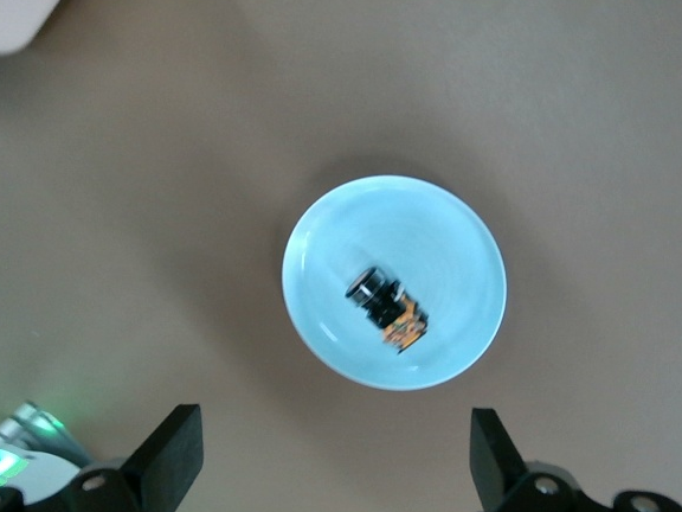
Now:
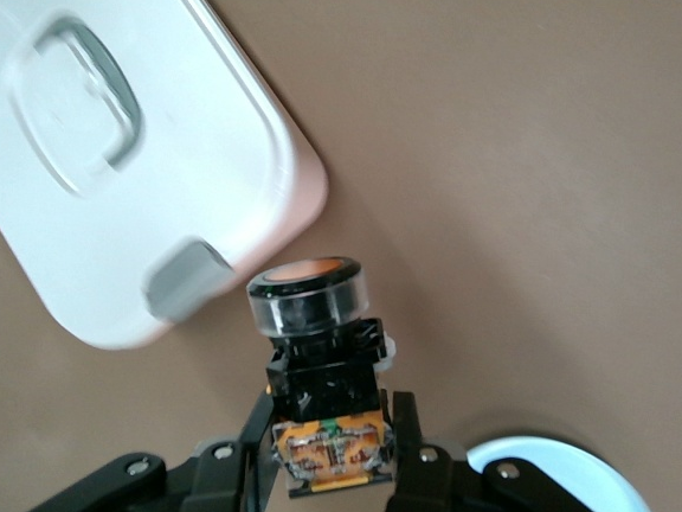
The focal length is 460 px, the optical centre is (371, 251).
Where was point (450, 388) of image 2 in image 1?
[291, 140]
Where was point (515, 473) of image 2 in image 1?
on the gripper
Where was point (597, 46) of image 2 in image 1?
out of view
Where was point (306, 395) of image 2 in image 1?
moved
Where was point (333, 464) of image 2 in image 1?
moved
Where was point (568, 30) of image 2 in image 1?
out of view
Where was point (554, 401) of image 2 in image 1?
[401, 139]
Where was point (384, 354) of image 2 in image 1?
moved
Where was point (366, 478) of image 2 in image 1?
moved
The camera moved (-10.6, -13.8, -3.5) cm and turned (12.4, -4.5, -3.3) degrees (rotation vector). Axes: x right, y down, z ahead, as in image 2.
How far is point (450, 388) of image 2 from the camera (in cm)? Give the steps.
Same point in image 1: (291, 140)
Lens distortion: small
Corrected for the turn = (291, 140) rotated by (-12.4, 4.5, 3.3) degrees = (333, 239)
Parallax in y = 239 - 388 = -149 px
Pixels from centre = 239 - 251 = -12 px
Depth = (focal length * move down - pixels from centre * move ahead) / parallax = (460 * (-13.8) - (-12) * (-3.5)) / (-149) = (-6348 - 42) / (-149) = -6390 / (-149) = 42.9 cm
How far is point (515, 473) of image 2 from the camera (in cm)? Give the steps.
Same point in image 1: it moves with the camera, so can't triangulate
Depth by eye ~ 10.5 cm
